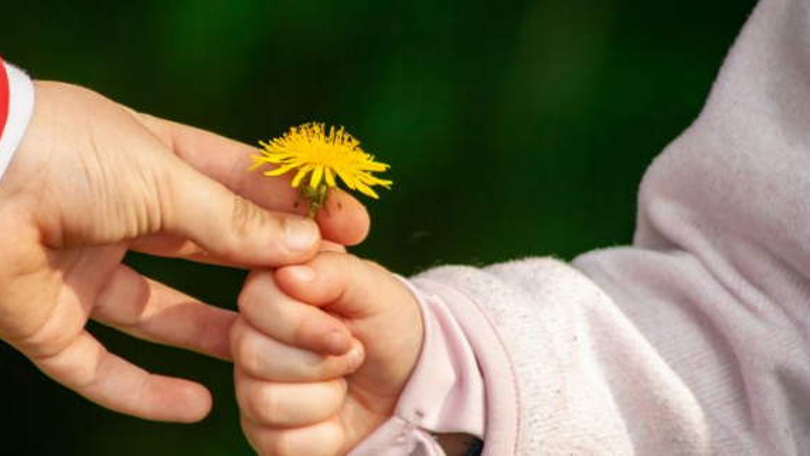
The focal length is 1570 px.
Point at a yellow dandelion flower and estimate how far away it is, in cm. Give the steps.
Pixel: (322, 162)
Endpoints: (262, 149), (391, 183)
Span in the image = sqrt((391 - 262)^2 + (183 - 149)^2) = 133 px
Physical span ≈ 3.6 cm
Distance from the camera = focal length * physical span / span in the image = 1570 * 3.6 / 133 = 42.5 cm
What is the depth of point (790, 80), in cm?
47.6
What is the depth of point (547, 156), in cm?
63.3
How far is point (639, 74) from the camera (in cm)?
62.2
